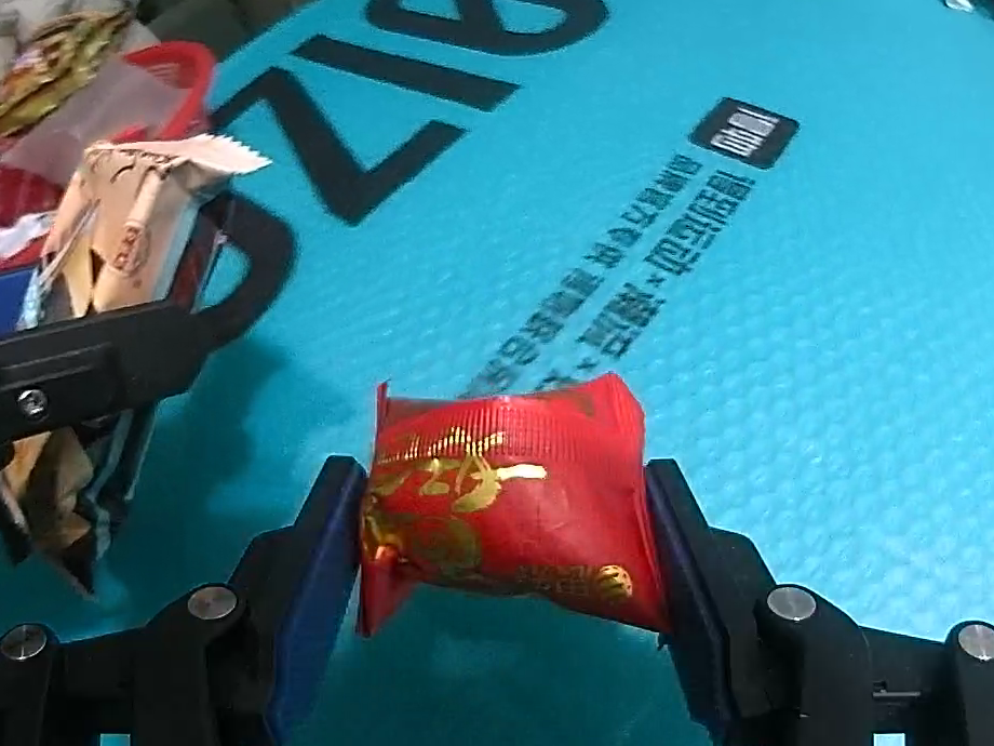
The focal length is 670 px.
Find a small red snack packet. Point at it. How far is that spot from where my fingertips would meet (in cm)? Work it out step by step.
Where the fingertips would meet: pixel (508, 484), depth ≈ 12.9 cm
Small red snack packet: pixel (495, 495), depth ≈ 9.6 cm
Ahead = object depth − fingertip depth = 9.6 − 12.9 = -3.3 cm
Right of the fingertips ≈ -0.2 cm
Down from the fingertips ≈ -0.8 cm
Straight-line distance = √(ahead² + right² + down²) = √((-3.3)² + (-0.2)² + (-0.8)²) = 3.4 cm
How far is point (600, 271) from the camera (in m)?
0.23
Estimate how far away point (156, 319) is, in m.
0.11
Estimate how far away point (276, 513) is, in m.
0.19
